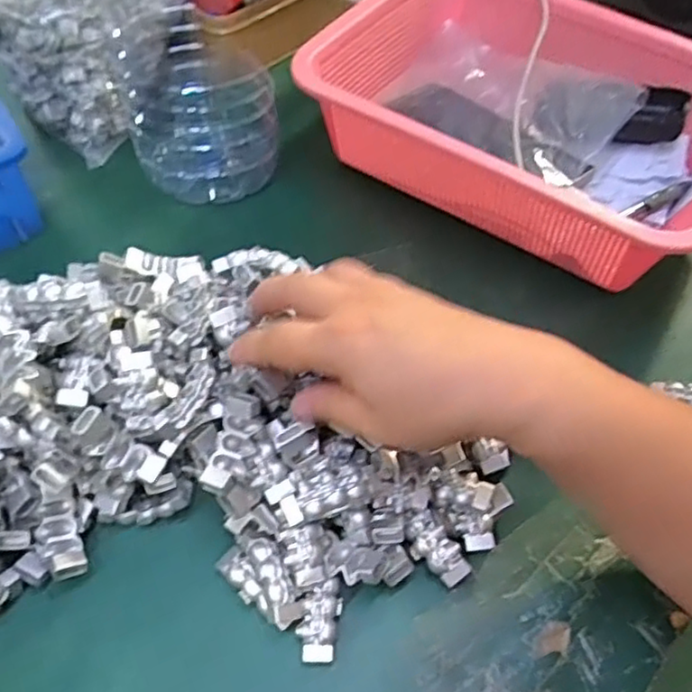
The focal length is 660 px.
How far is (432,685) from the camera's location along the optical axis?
30.3 centimetres

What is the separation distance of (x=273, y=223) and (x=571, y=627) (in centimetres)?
33.0

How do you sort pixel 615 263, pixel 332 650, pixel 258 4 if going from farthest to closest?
pixel 258 4 → pixel 615 263 → pixel 332 650

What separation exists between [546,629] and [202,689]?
0.170 meters

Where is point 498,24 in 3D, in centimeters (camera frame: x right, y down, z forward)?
(12.6, -26.5, 55.5)

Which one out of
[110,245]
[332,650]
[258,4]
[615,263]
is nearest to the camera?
[332,650]

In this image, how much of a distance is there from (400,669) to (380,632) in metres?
0.020

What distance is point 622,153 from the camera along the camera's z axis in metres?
0.499

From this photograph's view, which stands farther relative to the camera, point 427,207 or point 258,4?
point 258,4

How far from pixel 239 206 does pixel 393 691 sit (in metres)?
0.347

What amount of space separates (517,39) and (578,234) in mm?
219

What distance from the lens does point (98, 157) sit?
1.702 ft

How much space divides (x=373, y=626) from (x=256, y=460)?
101 millimetres

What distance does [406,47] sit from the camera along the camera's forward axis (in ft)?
1.852

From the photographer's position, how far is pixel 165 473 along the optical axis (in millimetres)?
336

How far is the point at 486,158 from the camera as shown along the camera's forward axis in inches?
15.94

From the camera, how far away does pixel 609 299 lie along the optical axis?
0.458 m

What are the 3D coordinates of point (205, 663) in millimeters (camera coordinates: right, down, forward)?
(-68, 154, 315)

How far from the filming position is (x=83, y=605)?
1.064ft

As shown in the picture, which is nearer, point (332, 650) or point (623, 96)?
point (332, 650)

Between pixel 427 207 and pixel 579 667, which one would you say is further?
pixel 427 207

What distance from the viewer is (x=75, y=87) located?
507 mm

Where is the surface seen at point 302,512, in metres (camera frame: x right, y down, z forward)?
(-0.020, 0.079, 0.308)
